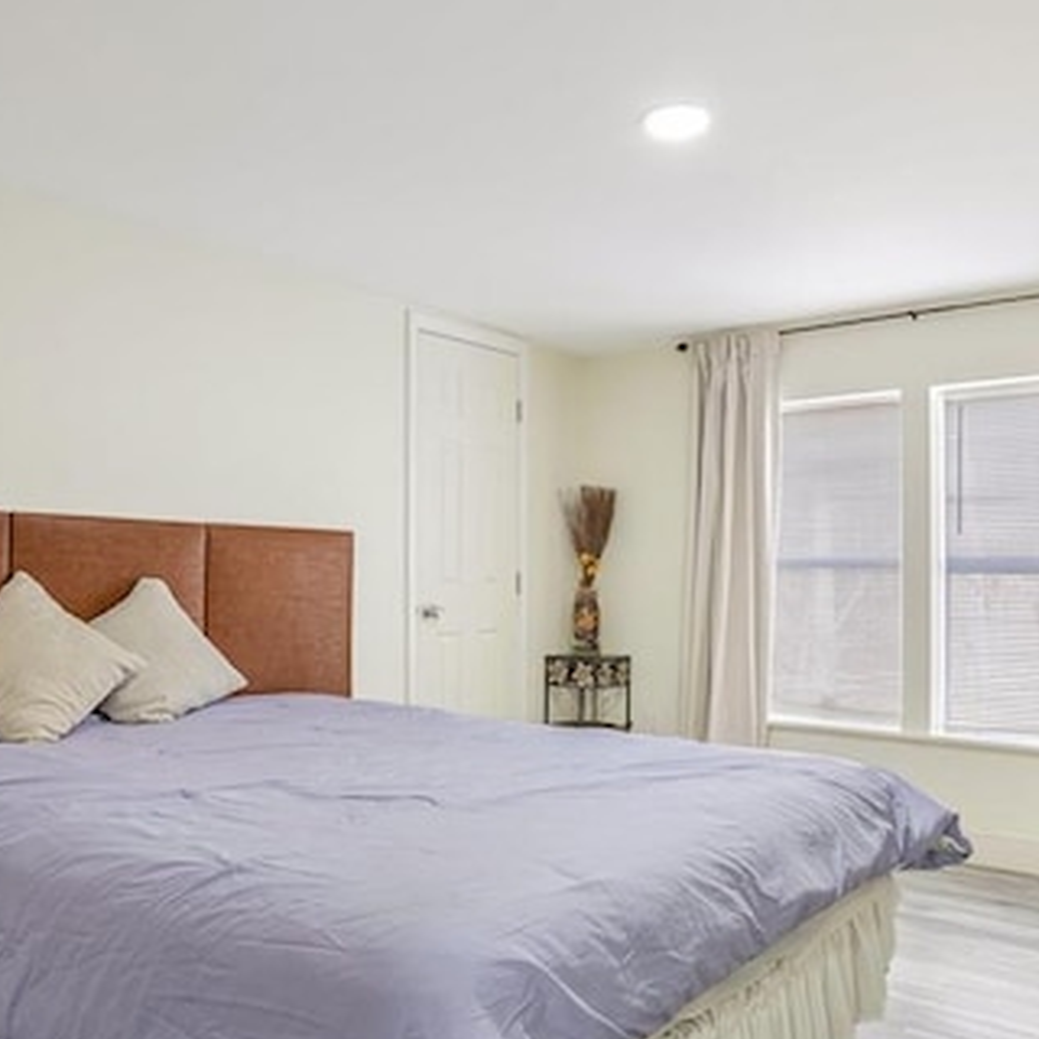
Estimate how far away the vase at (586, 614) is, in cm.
572.3
